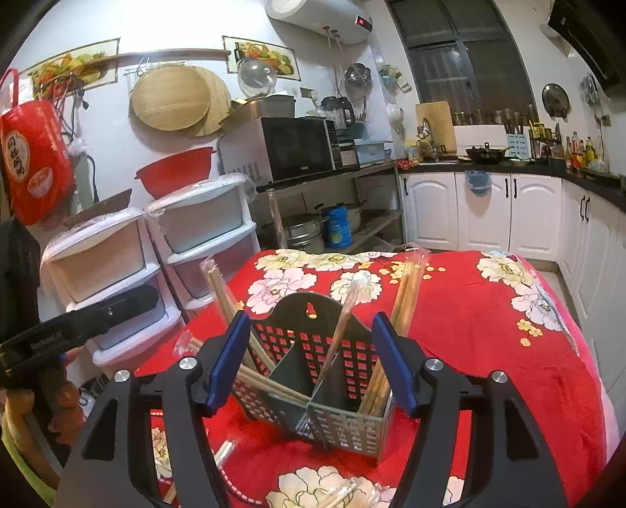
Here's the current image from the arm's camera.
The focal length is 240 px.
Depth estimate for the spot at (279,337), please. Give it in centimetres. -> 25.5 cm
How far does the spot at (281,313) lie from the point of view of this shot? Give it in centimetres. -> 23.8 cm
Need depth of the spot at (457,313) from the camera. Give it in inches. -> 13.3 in
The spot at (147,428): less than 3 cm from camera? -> No
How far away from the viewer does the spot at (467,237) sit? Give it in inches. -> 57.1 in
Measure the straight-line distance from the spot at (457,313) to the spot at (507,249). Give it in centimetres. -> 146.0 cm
